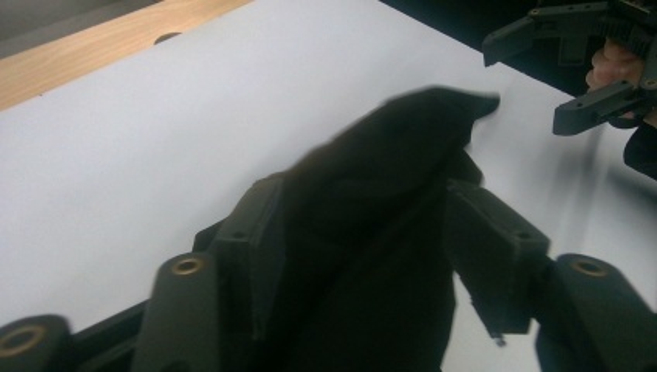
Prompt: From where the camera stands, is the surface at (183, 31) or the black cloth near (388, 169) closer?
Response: the black cloth near (388, 169)

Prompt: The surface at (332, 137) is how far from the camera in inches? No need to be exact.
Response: 12 in

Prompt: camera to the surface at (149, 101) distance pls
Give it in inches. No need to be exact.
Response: 12 in

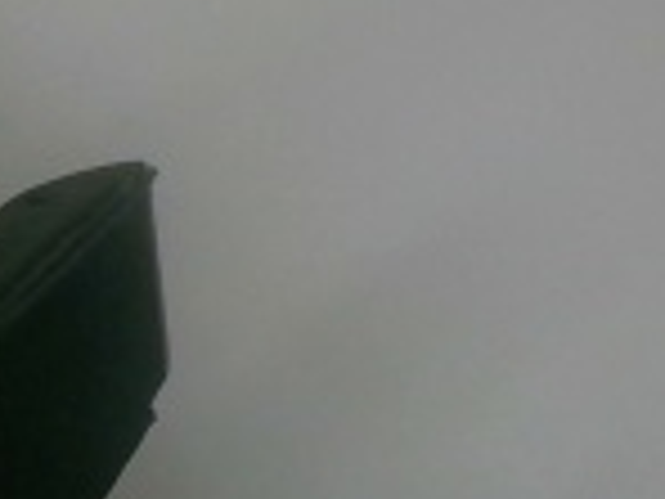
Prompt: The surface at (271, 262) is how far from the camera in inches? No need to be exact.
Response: 10 in

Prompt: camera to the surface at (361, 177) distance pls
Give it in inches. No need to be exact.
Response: 11 in

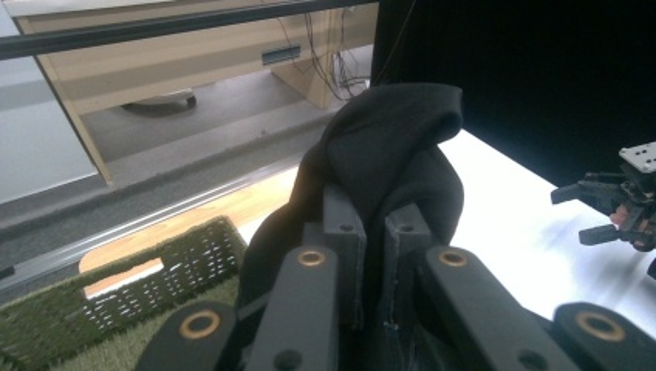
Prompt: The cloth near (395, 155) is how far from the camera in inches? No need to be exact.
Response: 4 in

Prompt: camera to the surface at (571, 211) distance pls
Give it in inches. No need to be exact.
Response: 25 in

